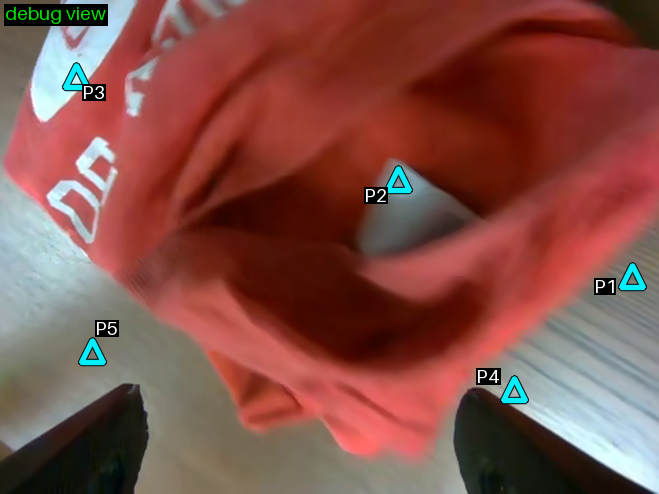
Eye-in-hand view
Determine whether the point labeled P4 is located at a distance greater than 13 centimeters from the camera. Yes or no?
Yes.
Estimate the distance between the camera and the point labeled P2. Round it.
15 centimeters.
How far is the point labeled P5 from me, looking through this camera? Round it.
28 centimeters.
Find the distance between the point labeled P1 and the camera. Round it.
18 centimeters.
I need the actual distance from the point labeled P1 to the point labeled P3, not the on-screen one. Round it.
23 centimeters.
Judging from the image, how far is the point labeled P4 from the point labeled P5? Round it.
25 centimeters.
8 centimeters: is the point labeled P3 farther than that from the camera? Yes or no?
Yes.
